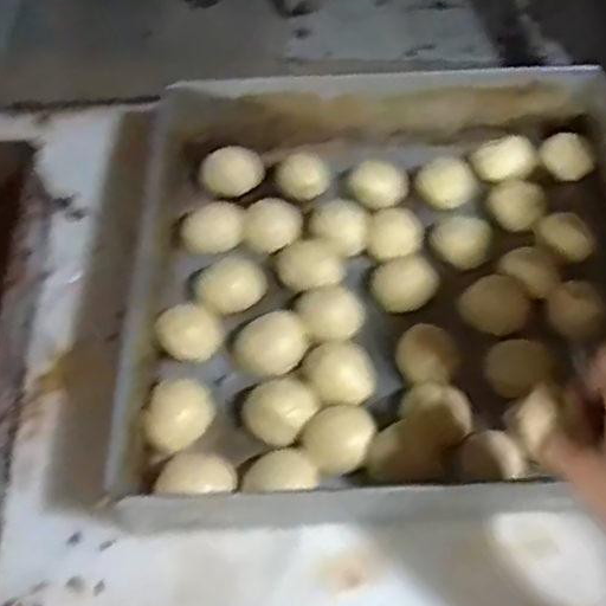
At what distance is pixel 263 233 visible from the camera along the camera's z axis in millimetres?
689

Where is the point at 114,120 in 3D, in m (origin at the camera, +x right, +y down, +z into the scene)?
(-0.182, -0.178, 0.798)

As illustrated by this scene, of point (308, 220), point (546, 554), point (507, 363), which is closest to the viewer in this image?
point (546, 554)

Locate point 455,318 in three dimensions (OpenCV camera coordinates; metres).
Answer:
(0.129, 0.014, 0.633)

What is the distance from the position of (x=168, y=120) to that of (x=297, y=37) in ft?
5.36

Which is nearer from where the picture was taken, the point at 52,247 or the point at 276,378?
the point at 276,378

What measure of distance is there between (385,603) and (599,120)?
0.48m

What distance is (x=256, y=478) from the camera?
0.55m

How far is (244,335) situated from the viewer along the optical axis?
0.62m

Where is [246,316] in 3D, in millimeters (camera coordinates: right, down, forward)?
(-44, 12, 641)

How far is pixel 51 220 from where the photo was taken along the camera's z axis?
2.341ft

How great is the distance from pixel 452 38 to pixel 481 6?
9.53 inches

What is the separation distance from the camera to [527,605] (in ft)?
1.54

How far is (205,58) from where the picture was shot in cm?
239.6

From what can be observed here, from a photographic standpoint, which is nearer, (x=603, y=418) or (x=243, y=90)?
(x=603, y=418)

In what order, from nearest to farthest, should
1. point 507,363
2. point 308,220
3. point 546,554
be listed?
1. point 546,554
2. point 507,363
3. point 308,220

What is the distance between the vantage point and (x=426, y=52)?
86.14 inches

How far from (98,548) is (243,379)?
164 mm

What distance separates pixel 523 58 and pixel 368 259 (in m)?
1.79

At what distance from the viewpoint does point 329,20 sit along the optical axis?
7.183ft

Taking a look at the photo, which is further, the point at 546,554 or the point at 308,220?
the point at 308,220

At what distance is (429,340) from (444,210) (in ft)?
0.55

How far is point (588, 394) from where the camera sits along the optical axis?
1.315ft
